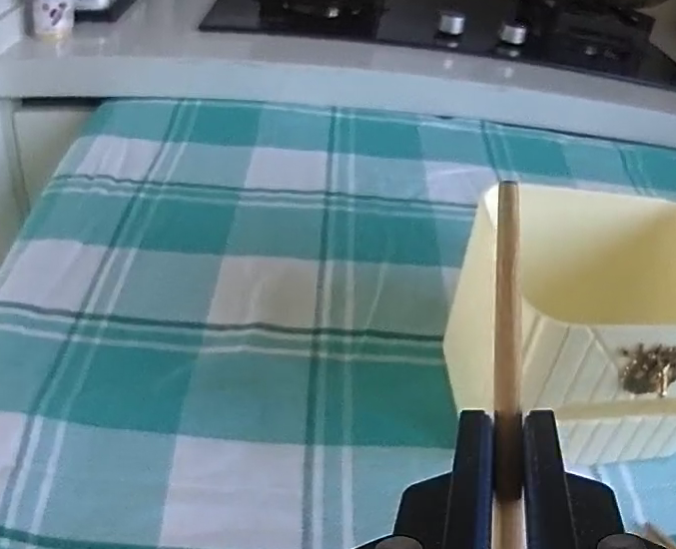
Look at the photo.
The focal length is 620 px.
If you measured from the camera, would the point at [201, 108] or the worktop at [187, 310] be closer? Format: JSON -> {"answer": "worktop at [187, 310]"}
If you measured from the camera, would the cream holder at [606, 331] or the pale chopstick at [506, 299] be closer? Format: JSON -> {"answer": "pale chopstick"}
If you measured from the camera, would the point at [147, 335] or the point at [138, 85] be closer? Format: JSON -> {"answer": "point at [147, 335]"}
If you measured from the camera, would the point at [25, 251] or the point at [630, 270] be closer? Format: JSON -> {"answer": "point at [630, 270]"}
